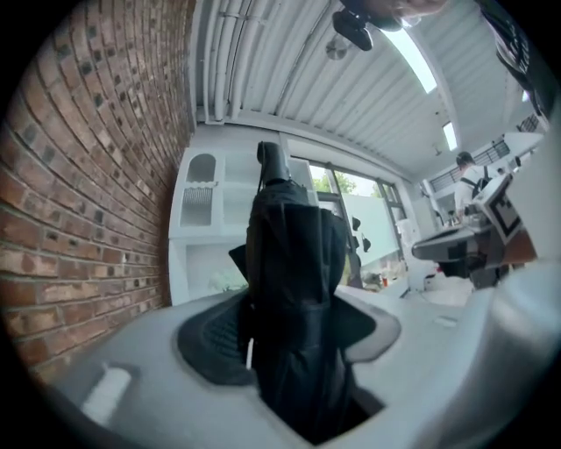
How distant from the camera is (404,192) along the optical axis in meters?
2.744

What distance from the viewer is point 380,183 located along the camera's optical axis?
2.691 metres

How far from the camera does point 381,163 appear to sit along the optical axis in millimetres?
2288

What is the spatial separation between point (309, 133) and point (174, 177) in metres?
1.670

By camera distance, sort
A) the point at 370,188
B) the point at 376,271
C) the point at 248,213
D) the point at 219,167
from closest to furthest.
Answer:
the point at 219,167 < the point at 248,213 < the point at 376,271 < the point at 370,188

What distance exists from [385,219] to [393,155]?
147.9 cm

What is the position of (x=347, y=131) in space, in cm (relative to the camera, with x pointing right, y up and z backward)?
(100.2, 147.5, -178.0)

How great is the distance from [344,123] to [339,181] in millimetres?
956

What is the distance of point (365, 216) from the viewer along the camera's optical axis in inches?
85.12

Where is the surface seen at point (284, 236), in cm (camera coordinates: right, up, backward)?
(-0.1, -0.8, -8.0)

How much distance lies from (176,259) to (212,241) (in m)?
0.240

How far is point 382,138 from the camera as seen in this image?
184.7cm

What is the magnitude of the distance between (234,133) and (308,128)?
1007 millimetres

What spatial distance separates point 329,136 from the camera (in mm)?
1731

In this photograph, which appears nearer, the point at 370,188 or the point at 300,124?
the point at 300,124

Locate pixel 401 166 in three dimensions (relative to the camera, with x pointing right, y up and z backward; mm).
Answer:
(3013, 1486, -2646)

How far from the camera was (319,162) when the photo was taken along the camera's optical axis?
2069 mm

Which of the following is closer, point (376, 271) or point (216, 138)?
point (216, 138)

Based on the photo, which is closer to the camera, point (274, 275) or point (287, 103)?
point (274, 275)

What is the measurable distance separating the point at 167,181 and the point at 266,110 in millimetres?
1433

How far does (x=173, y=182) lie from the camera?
807 mm

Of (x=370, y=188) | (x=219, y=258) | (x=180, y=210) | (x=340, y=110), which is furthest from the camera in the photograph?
(x=370, y=188)

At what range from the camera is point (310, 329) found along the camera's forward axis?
0.072 meters
